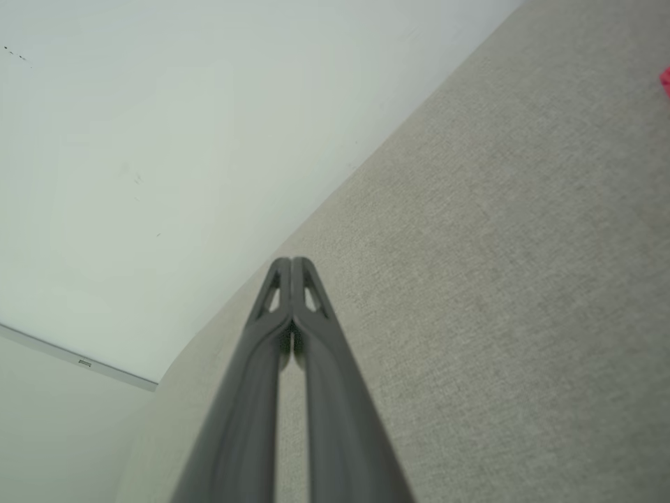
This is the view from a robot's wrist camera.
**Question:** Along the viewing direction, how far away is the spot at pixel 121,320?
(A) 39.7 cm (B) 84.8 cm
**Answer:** B

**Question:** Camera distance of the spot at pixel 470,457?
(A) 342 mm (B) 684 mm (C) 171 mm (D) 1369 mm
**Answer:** C

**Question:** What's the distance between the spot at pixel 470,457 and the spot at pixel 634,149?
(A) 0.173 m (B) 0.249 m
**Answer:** A

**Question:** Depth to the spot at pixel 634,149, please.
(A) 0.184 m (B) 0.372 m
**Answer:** A

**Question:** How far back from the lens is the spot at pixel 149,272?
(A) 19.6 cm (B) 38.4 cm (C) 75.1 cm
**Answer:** C

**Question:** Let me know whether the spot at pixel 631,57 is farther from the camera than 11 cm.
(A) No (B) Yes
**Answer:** B

